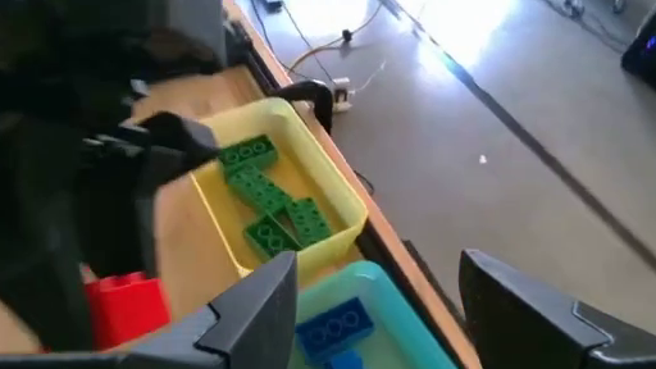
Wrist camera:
If a photographer sorted just the green block near <268, 237> and the red block near <126, 297> into near and far layers, would the green block near <268, 237> go in the background or the foreground?
Answer: The background.
To swap the places of the red block near <126, 297> and the blue block near <340, 327>, which way in the image must the red block near <126, 297> move, left or right?
Answer: Right.
Which side border of the image, left or right, has less space between it and the red block near <126, 297>?
Answer: Left.
If a portrait-mode effect kept the foreground crisp and blurred the background, which of the red block near <126, 297> or the blue block near <340, 327> would end up sharper?
Answer: The red block.
